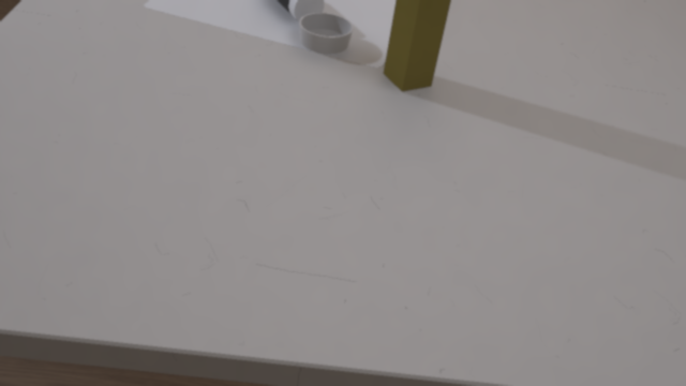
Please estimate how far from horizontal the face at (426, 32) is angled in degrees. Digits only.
90
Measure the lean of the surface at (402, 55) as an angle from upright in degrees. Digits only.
0
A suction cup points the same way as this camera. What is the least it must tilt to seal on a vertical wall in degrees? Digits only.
39
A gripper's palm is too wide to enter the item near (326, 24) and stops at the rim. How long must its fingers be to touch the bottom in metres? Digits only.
0.020
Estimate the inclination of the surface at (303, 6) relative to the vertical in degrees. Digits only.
0
